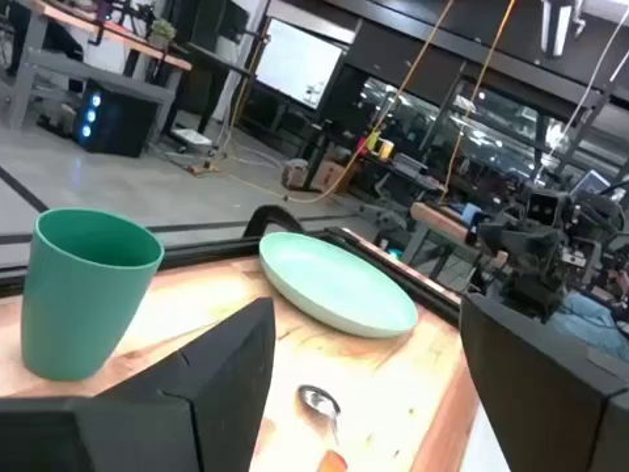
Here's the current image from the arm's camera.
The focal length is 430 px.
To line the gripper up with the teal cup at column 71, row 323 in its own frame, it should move 17.3 cm left and 8.5 cm down.
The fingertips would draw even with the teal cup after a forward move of 13.6 cm.
